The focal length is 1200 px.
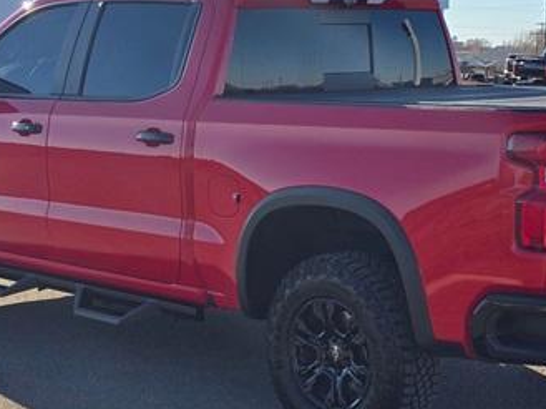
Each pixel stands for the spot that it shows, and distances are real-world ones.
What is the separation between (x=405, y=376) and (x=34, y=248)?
8.25ft

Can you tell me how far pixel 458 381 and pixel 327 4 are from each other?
2.07 metres

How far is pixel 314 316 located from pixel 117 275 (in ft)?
4.28

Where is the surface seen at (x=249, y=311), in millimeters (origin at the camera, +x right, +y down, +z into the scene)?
(-108, 497, 5551)

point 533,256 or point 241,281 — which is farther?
point 241,281

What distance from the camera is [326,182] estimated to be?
16.3 ft

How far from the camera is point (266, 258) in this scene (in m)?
5.53

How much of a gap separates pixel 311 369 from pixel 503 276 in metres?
1.18

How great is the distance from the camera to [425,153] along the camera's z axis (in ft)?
15.2

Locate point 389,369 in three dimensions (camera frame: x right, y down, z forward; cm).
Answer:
(48, 68, 487)

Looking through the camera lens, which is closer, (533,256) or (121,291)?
(533,256)

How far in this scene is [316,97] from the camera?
18.6 ft

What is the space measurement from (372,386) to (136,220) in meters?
1.57

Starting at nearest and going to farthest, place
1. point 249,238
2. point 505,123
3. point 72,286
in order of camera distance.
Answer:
point 505,123
point 249,238
point 72,286

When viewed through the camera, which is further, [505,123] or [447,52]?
[447,52]

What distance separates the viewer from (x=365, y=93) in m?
6.09

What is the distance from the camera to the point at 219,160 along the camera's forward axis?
5.42 meters

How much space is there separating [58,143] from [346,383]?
2081 millimetres

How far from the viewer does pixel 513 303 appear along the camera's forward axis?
4.39 metres

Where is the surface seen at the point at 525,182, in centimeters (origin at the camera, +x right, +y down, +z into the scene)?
(92, -8, 433)

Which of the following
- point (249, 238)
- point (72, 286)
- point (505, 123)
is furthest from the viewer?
point (72, 286)

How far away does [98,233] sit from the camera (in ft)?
19.9

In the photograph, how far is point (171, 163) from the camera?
5634mm
